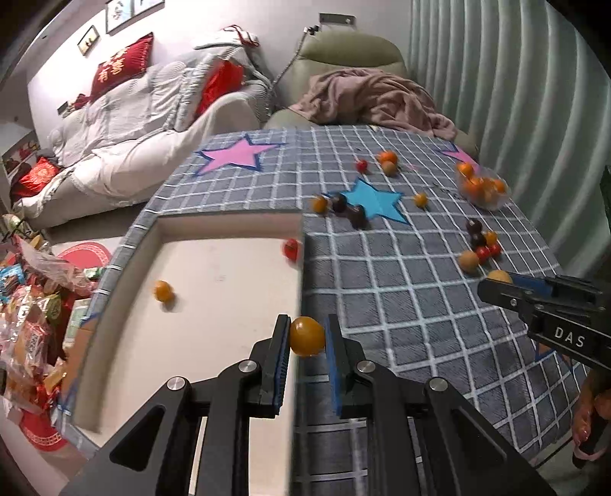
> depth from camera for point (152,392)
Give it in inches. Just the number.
6.1
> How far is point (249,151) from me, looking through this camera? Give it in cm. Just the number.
49.2
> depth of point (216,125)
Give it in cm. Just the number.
81.6
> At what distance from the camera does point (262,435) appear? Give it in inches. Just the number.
5.6
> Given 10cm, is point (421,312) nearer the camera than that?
No
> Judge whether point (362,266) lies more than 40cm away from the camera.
No
